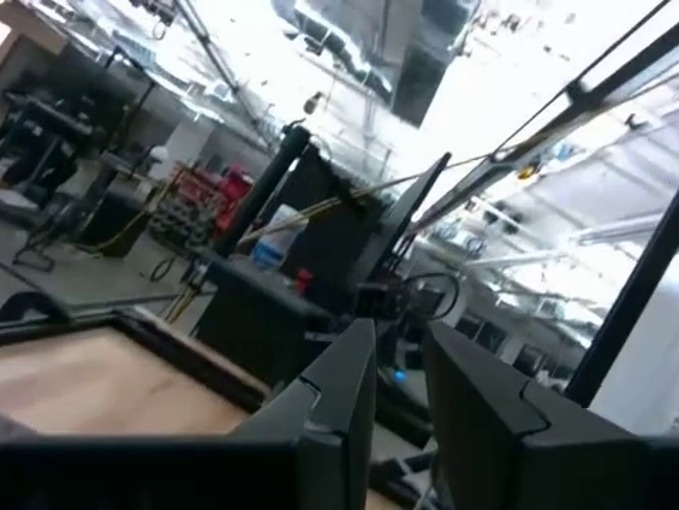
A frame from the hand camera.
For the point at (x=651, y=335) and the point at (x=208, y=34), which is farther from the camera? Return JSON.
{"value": "point at (x=208, y=34)"}
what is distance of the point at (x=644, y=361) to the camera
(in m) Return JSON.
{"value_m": 3.15}
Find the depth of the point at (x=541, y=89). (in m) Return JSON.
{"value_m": 3.12}
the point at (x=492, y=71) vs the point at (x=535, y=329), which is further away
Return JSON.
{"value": "point at (x=535, y=329)"}
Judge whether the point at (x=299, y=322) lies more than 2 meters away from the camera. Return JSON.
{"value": false}
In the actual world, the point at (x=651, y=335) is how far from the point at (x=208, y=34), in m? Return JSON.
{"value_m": 4.32}
